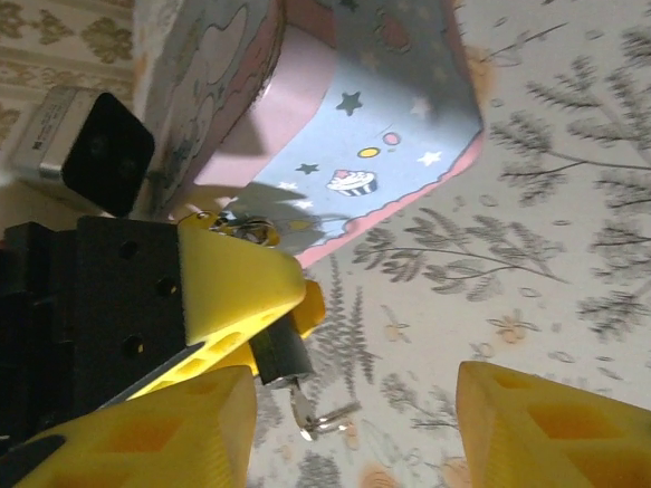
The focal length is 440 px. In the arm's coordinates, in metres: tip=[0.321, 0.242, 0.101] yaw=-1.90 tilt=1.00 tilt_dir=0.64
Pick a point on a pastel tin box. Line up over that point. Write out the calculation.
Pastel tin box: at (358, 97)
Where the gripper would land: (557, 330)
Error right in the picture ≈ -0.003 m
Error up in the picture ≈ 0.065 m
Picture right, in the arm's axes = (cos(yaw), sin(yaw)) = (cos(-1.90), sin(-1.90)) = (-0.323, -0.946)
Picture up, in the arm's axes = (-sin(yaw), cos(yaw)) = (0.946, -0.323)
Move = error right × picture right + error up × picture up = -0.003 × (-0.323, -0.946) + 0.065 × (0.946, -0.323) = (0.062, -0.018) m
Target = tip + move = (0.321, 0.242) + (0.062, -0.018) = (0.383, 0.224) m
Distance to move = √(0.062² + (-0.018)²) = 0.065 m
Lined up to begin with (within 0.02 m)? 0.065 ≥ 0.02, so no
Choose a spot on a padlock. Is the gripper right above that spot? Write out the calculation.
Padlock: at (283, 351)
Where the gripper would land: (557, 330)
Error right in the picture ≈ -0.049 m
Error up in the picture ≈ -0.003 m
Picture right, in the arm's axes = (cos(yaw), sin(yaw)) = (cos(-1.90), sin(-1.90)) = (-0.323, -0.946)
Picture up, in the arm's axes = (-sin(yaw), cos(yaw)) = (0.946, -0.323)
Move = error right × picture right + error up × picture up = -0.049 × (-0.323, -0.946) + (-0.003) × (0.946, -0.323) = (0.013, 0.047) m
Target = tip + move = (0.321, 0.242) + (0.013, 0.047) = (0.334, 0.289) m
Distance to move = √(0.013² + 0.047²) = 0.049 m
Lined up (within 0.02 m)? 0.049 ≥ 0.02, so no
